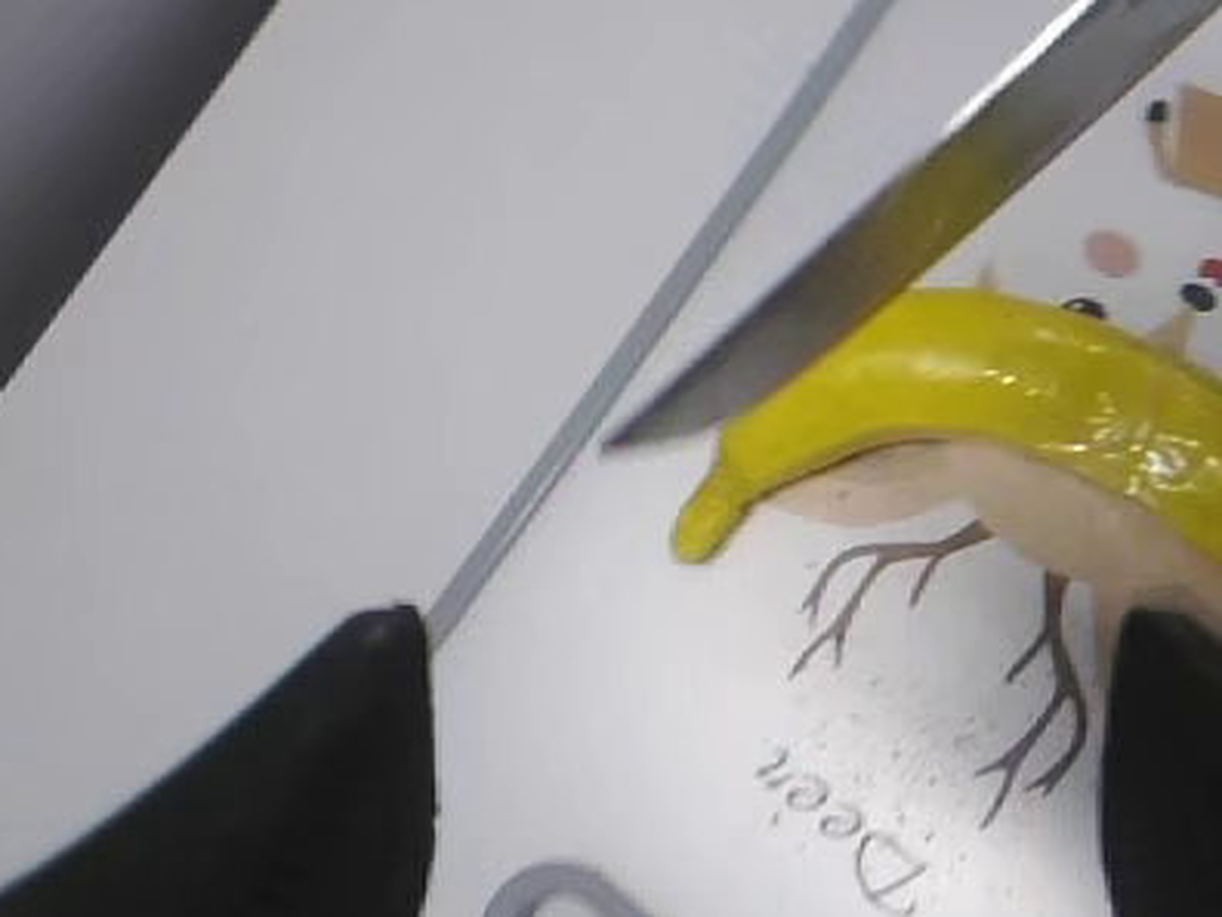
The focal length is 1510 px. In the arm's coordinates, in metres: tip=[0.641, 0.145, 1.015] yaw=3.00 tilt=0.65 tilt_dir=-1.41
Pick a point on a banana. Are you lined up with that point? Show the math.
Banana: pixel (1041, 381)
Where the gripper would land, going straight down: (979, 731)
Offset right in the picture ≈ 0.018 m
Offset up in the picture ≈ 0.072 m
Picture right, in the arm's axes = (cos(yaw), sin(yaw)) = (cos(3.00), sin(3.00)) = (-0.990, 0.141)
Picture up, in the arm's axes = (-sin(yaw), cos(yaw)) = (-0.141, -0.990)
Move = offset right × picture right + offset up × picture up = 0.018 × (-0.990, 0.141) + 0.072 × (-0.141, -0.990) = (-0.028, -0.069) m
Goal = tip + move = (0.641, 0.145) + (-0.028, -0.069) = (0.613, 0.076) m
Distance to move = √((-0.028)² + (-0.069)²) = 0.074 m
Lined up (within 0.02 m)? 0.074 ≥ 0.02, so no
